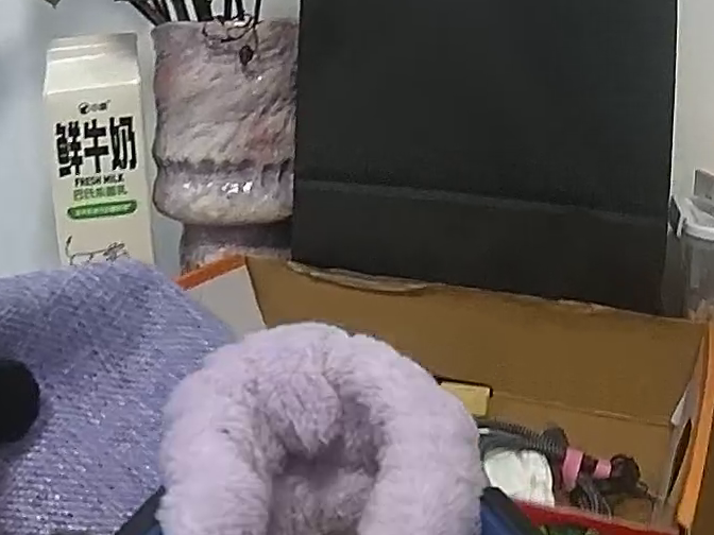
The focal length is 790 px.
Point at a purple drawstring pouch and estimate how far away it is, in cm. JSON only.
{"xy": [105, 340], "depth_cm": 18.9}
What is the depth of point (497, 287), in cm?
50.2
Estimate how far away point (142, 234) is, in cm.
56.7
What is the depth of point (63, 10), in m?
0.701
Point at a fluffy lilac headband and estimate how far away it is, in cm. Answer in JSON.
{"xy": [306, 435], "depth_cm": 14.0}
